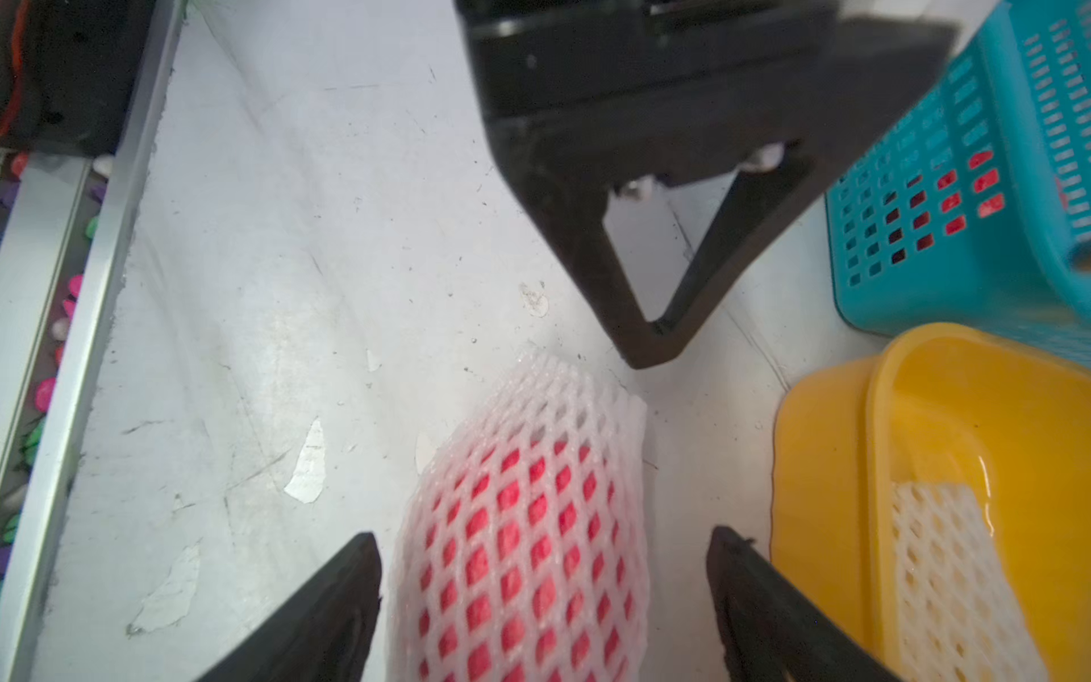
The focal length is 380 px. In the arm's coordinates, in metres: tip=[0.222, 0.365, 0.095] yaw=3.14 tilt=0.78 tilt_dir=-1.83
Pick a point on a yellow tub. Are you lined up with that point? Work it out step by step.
Yellow tub: pixel (967, 408)
Going straight down, the gripper lands at: (541, 551)
Offset right in the picture ≈ 0.256 m
Offset up in the picture ≈ 0.045 m
Picture right, in the arm's axes = (cos(yaw), sin(yaw)) = (cos(3.14), sin(3.14)) = (-1.000, 0.002)
Picture up, in the arm's axes = (-sin(yaw), cos(yaw)) = (-0.002, -1.000)
Move = offset right × picture right + offset up × picture up = 0.256 × (-1.000, 0.002) + 0.045 × (-0.002, -1.000) = (-0.256, -0.044) m
New position = tip + move = (0.222, 0.365) + (-0.256, -0.044) = (-0.034, 0.321) m
Distance to move = √((-0.256)² + (-0.044)²) = 0.260 m
Lined up (within 0.02 m)? 0.260 ≥ 0.02, so no
